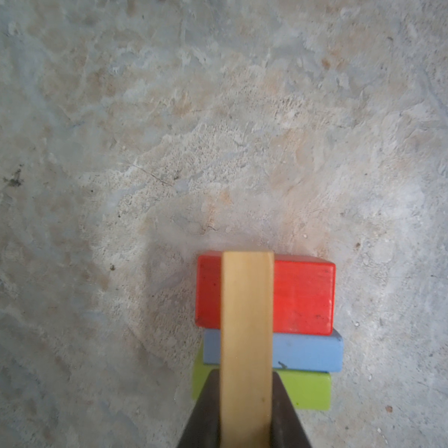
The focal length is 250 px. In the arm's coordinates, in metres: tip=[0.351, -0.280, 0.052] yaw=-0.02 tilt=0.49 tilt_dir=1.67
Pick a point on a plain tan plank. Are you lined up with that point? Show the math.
Plain tan plank: pixel (246, 329)
Going straight down, the gripper lands at: (236, 383)
Gap right in the picture: about 0.003 m
Gap up in the picture: about 0.026 m
Picture right, in the arm's axes = (cos(yaw), sin(yaw)) = (cos(-0.02), sin(-0.02)) = (1.000, -0.020)
Picture up, in the arm's axes = (-sin(yaw), cos(yaw)) = (0.020, 1.000)
Move = gap right * picture right + gap up * picture up = 0.003 * (1.000, -0.020) + 0.026 * (0.020, 1.000) = (0.004, 0.026) m
New position = tip + move = (0.351, -0.280) + (0.004, 0.026) = (0.355, -0.254) m
Distance to move = sqrt(0.004^2 + 0.026^2) = 0.026 m
Lined up (within 0.02 m)? 0.026 >= 0.02, so no
